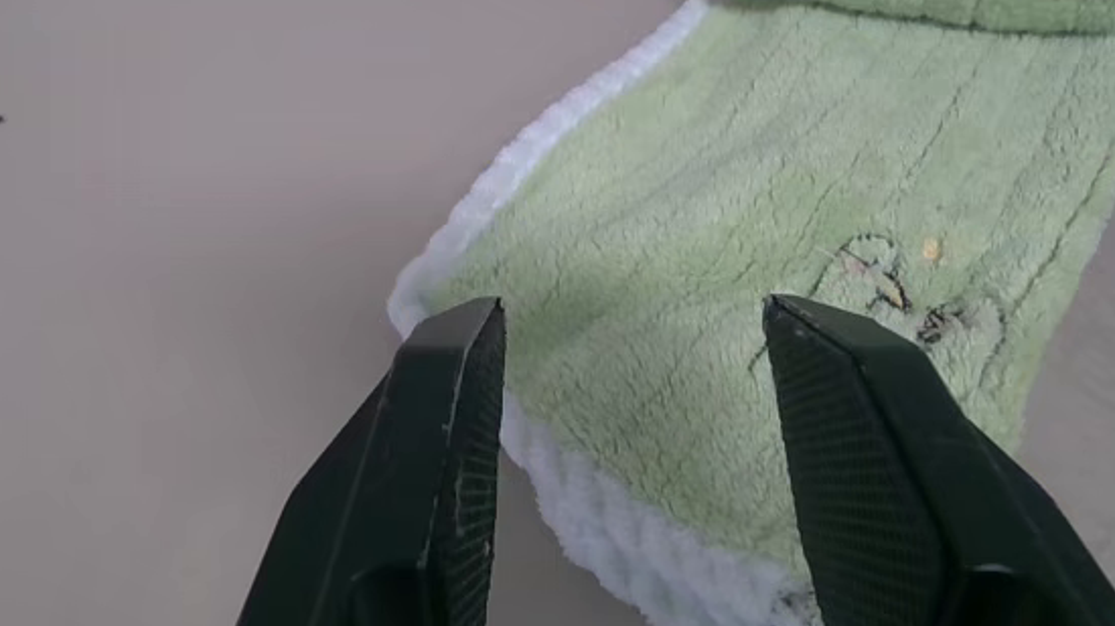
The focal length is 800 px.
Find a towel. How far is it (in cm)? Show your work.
Pixel: (824, 159)
Edge pixels: (641, 43), (1064, 310)
Apparent span = sqrt((1064 - 641)^2 + (310 - 43)^2) = 500 px
True span ≈ 11.3 cm
Depth = focal length * true span / apparent span = 800 * 11.3 / 500 = 18.1 cm
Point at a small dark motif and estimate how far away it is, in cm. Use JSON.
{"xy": [905, 302], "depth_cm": 15.0}
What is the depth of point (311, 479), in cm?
6.7
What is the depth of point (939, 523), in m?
0.061
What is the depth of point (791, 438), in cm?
9.5
